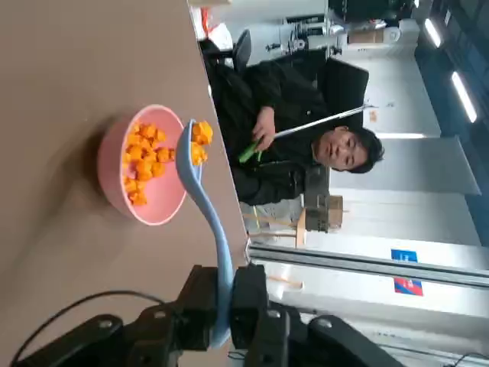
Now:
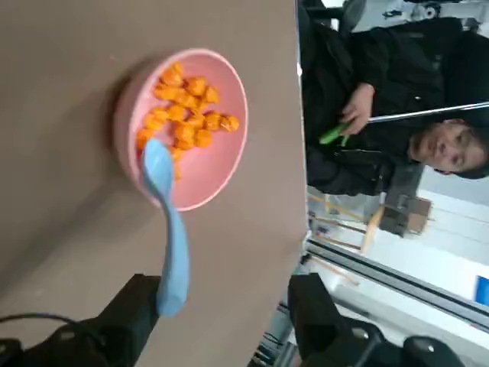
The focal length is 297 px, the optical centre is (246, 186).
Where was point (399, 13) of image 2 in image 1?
[278, 45]
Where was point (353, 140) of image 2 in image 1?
[266, 154]
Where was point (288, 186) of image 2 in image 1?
[224, 202]
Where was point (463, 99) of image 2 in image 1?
[340, 108]
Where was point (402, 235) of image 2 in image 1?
[326, 230]
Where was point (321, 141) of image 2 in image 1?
[240, 160]
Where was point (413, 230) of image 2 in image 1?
[334, 224]
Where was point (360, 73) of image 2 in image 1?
[259, 98]
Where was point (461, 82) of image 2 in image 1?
[336, 96]
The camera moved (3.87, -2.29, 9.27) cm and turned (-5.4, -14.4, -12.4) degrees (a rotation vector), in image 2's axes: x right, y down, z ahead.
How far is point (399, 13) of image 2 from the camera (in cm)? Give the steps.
Same point in image 1: (278, 45)
Lens distortion: small
With the camera's turn undone = (278, 45) rotated by (5.4, 14.4, 12.4) degrees = (399, 17)
Parallax in y = 17 - 13 = 4 px, too small to triangulate
Depth ≈ 168.4 cm
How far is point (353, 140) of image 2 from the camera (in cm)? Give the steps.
Same point in image 1: (266, 154)
Lens distortion: small
With the camera's turn undone = (266, 154) rotated by (5.4, 14.4, 12.4) degrees = (354, 137)
Parallax in y = 137 - 140 = -3 px, too small to triangulate
Depth ≈ 101.9 cm
